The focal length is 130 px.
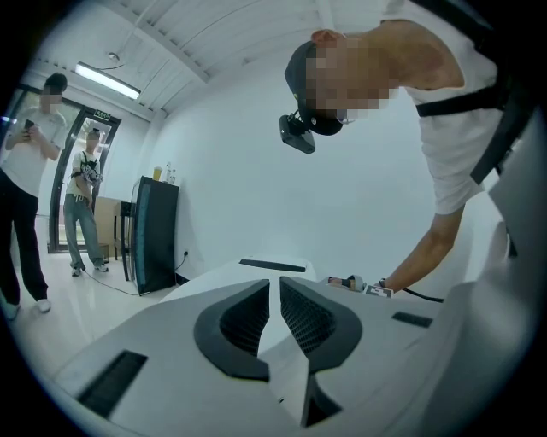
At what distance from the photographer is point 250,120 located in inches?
35.73

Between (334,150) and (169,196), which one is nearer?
(334,150)

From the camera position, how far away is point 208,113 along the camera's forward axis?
117.1 centimetres

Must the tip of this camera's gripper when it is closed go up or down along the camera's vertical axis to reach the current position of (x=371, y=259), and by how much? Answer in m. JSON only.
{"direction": "down", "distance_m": 0.173}

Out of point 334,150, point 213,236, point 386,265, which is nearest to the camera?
point 386,265

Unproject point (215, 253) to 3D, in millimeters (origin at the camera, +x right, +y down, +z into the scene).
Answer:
(-453, 298, 913)

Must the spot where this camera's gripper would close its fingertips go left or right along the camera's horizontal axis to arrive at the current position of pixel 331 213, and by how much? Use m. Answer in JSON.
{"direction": "right", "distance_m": 0.283}

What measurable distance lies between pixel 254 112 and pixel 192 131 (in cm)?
88.5

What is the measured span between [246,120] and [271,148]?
1.383 ft

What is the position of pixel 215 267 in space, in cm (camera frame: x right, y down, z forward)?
(-45.7, 40.7, 90.5)

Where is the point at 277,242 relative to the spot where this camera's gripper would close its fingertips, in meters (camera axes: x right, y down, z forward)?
(0.005, 0.109, 0.631)

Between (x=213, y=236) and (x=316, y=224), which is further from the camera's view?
(x=213, y=236)

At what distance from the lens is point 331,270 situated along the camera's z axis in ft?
2.01

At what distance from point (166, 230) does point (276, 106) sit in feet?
4.80

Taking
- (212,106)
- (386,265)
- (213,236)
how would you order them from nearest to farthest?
(386,265), (213,236), (212,106)

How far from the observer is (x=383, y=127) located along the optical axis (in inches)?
21.31

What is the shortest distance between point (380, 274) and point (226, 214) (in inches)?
39.75

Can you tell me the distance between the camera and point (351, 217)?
1.966 feet

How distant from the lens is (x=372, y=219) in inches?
21.94

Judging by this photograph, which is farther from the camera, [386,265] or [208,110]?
[208,110]

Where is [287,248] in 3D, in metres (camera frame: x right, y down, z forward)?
(0.070, 0.191, 0.713)

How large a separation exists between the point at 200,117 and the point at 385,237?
208.1 centimetres

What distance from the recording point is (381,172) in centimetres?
54.9

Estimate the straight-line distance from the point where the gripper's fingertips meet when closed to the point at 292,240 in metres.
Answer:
0.61

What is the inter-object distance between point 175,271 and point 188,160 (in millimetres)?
1201

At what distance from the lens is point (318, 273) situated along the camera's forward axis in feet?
2.09

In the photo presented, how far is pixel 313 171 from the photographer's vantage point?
0.69 m
